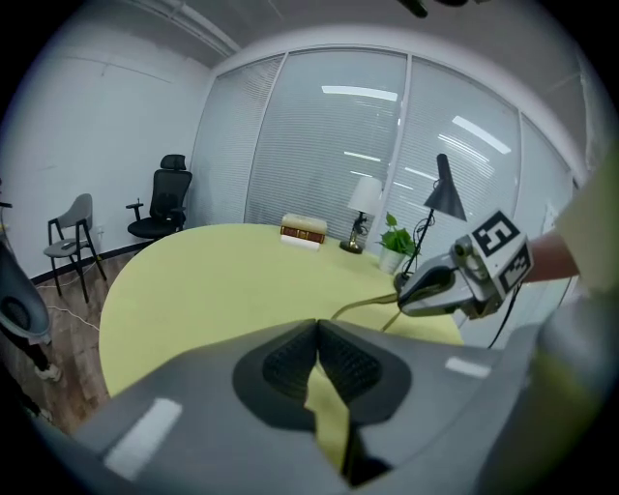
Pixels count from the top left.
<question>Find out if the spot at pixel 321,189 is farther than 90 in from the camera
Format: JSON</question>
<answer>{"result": false}</answer>
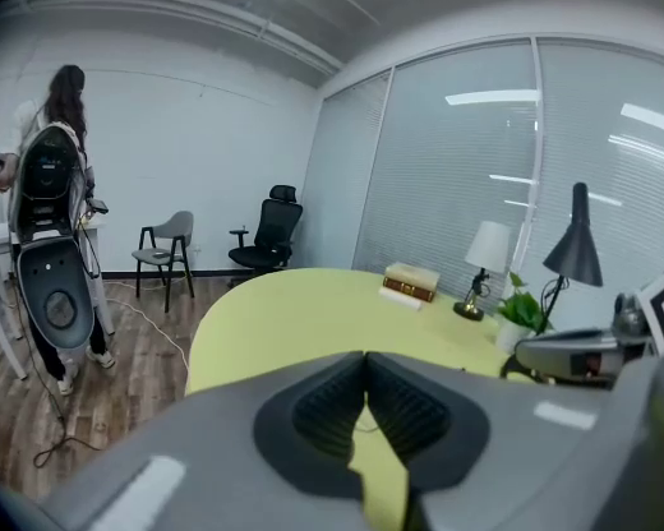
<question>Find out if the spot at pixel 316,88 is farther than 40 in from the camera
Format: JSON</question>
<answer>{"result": true}</answer>
